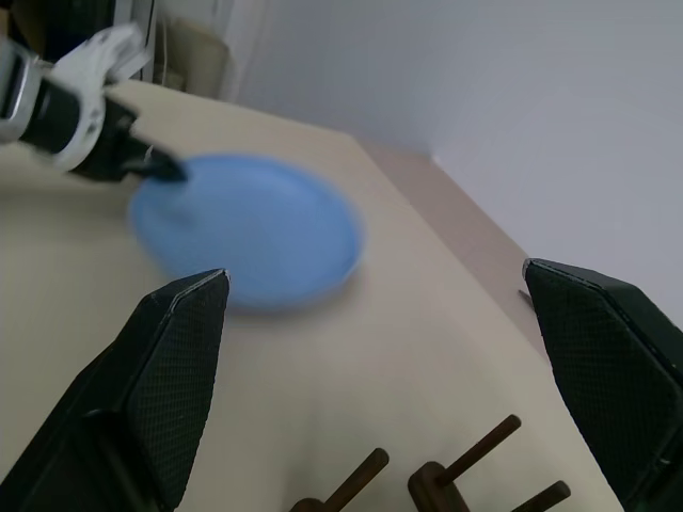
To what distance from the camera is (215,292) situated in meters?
0.094

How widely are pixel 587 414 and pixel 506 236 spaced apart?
0.671 m

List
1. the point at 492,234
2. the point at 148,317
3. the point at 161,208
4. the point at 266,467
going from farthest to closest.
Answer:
the point at 492,234
the point at 161,208
the point at 266,467
the point at 148,317

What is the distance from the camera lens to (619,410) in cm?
6.9

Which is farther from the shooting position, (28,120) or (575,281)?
(28,120)

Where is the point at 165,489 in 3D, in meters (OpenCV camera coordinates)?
(-0.027, 0.038, 0.067)

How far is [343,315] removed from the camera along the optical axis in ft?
1.230

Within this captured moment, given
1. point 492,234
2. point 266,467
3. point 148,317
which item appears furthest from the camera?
point 492,234

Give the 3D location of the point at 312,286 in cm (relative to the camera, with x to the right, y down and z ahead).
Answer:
(-2.1, 2.7, 37.2)

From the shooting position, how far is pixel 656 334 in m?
0.065

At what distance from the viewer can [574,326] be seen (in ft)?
0.266

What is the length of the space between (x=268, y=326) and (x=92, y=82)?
8.78 inches

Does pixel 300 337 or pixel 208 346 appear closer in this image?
pixel 208 346

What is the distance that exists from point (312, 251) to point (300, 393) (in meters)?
0.159

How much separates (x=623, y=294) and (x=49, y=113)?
1.102ft

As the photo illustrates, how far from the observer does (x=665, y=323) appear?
67 mm

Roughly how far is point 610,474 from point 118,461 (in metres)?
0.079

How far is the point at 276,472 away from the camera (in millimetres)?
247

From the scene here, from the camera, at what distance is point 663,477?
0.063 meters

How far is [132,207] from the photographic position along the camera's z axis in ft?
1.142

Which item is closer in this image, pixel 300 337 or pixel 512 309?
pixel 300 337

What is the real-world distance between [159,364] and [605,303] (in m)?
0.075

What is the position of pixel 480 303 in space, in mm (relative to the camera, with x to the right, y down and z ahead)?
(167, 56, 487)
